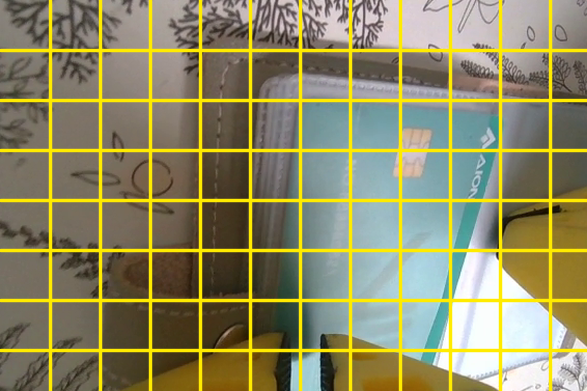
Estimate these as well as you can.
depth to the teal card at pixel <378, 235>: 9.4 centimetres
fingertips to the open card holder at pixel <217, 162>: 4.8 centimetres
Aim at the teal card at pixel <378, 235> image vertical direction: up
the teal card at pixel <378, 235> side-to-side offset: 1.7 centimetres right
